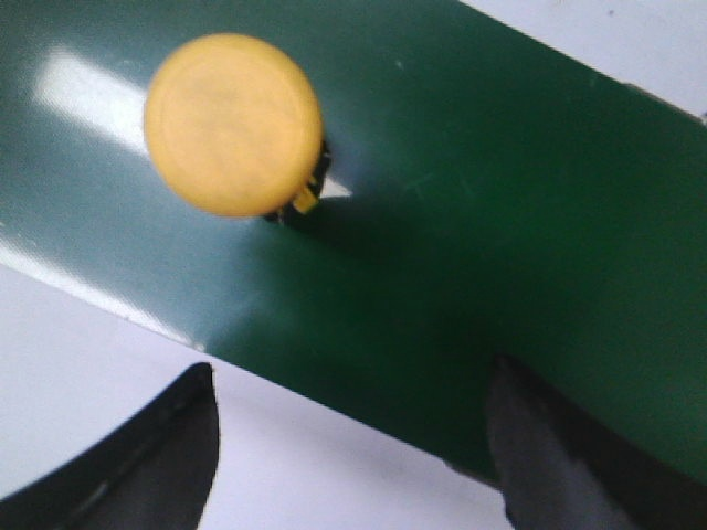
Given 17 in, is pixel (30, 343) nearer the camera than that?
Yep.
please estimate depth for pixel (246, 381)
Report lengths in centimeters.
Around 26.7 cm.
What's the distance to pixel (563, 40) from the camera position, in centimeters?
Around 25.3 cm.
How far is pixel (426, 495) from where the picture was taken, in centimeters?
Around 27.4 cm.
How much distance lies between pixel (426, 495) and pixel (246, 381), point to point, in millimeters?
Around 107 mm.
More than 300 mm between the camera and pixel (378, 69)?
Nope.
